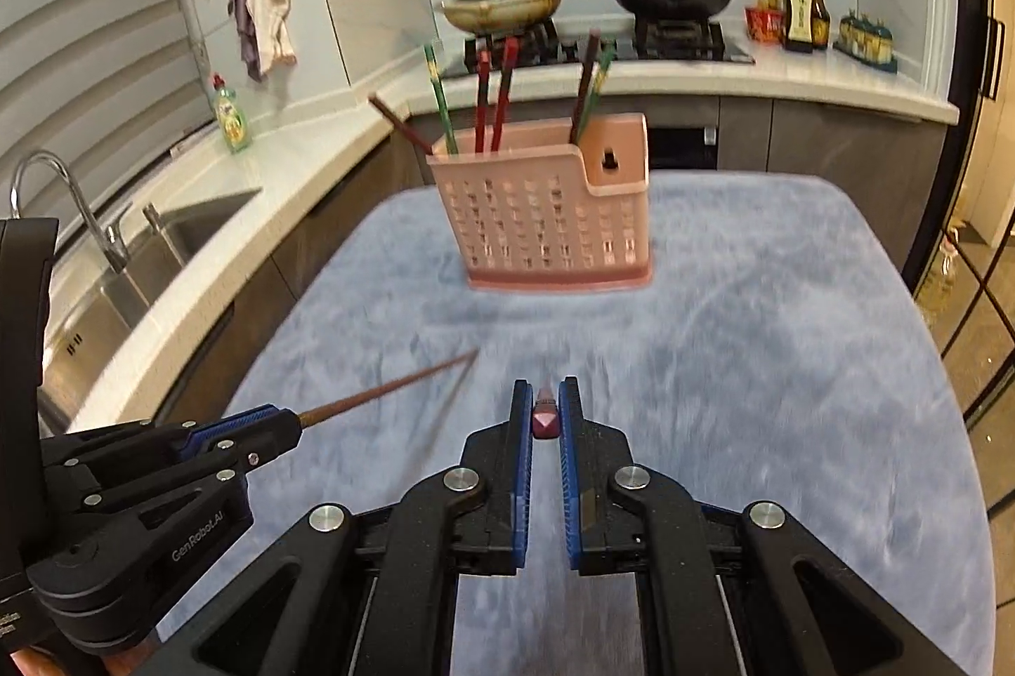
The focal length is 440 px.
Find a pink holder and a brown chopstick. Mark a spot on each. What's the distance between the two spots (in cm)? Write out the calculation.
Pink holder: pixel (546, 213), depth ≈ 36.5 cm
Brown chopstick: pixel (382, 108), depth ≈ 31.5 cm
Gap across the image ≈ 15.6 cm
Depth gap = 36.5 - 31.5 = 5.0 cm
Straight-line distance = √(gap across the image² + depth gap²) = √(15.6² + 5.0²) = 16.4 cm
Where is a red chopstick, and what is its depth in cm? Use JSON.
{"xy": [507, 60], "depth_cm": 27.6}
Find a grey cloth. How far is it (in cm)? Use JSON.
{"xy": [776, 365], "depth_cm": 31.1}
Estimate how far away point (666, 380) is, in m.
0.32
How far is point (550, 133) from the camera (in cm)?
38.0
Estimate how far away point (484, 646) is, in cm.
19.2
